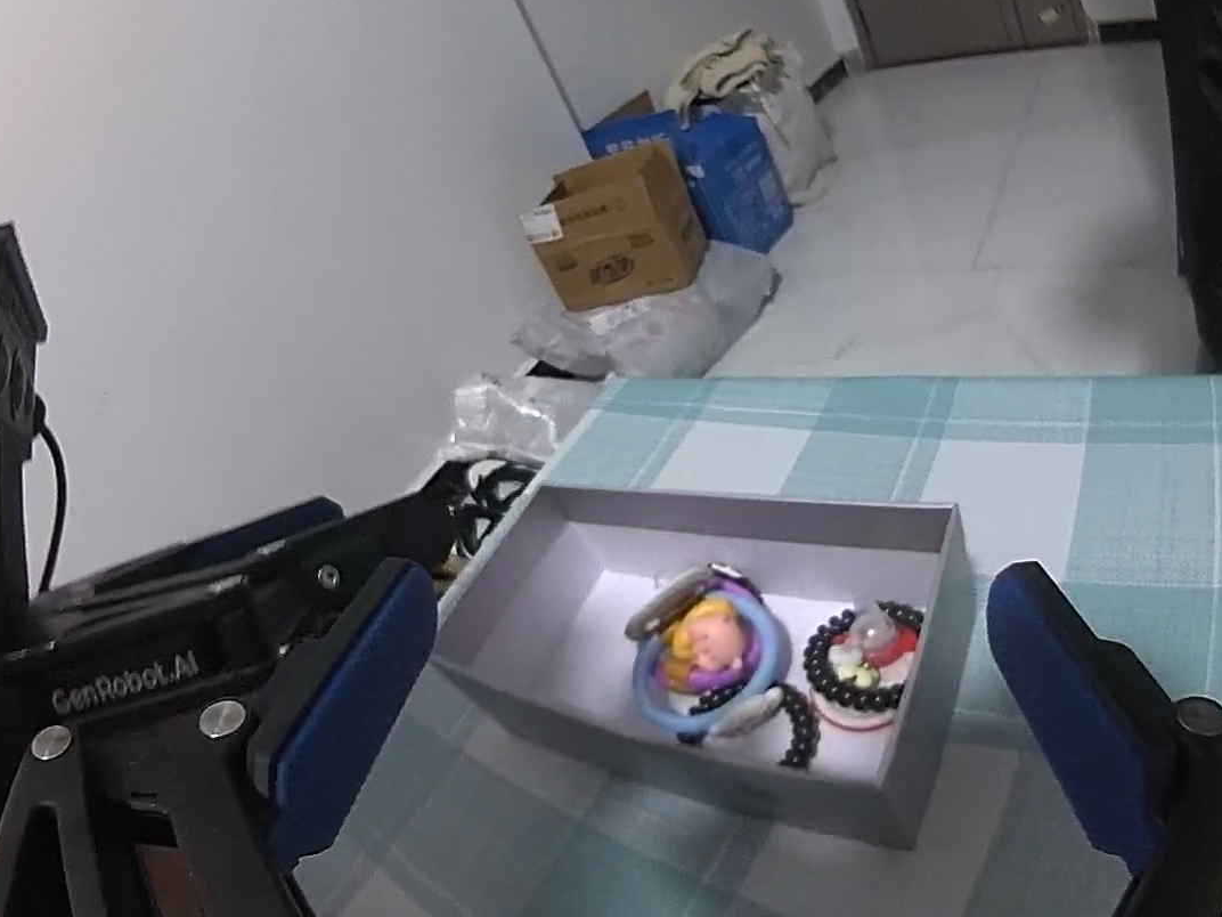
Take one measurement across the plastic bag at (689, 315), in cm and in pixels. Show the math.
Physical size ≈ 43.5 cm
Edges: (552, 365), (773, 285)
Size in the image = √((773 - 552)² + (365 - 285)²) = 235 px
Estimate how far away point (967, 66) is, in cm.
211.5
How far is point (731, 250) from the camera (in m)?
1.344
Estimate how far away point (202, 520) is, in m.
0.819
